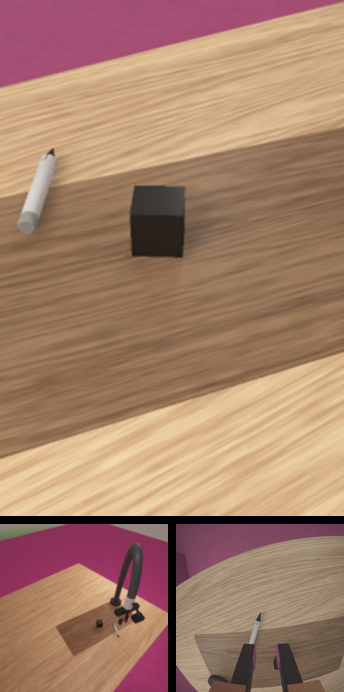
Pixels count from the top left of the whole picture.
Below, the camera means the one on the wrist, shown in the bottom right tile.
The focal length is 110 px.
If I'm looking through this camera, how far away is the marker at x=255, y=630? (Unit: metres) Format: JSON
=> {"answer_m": 0.268}
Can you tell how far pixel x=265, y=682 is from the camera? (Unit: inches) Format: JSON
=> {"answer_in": 12.8}
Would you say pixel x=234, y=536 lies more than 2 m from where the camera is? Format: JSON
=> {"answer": false}
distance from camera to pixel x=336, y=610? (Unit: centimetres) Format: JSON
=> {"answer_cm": 26.7}
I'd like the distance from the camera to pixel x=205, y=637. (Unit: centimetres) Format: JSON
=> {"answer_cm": 29.3}
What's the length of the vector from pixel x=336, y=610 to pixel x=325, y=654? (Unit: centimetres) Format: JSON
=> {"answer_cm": 15.8}
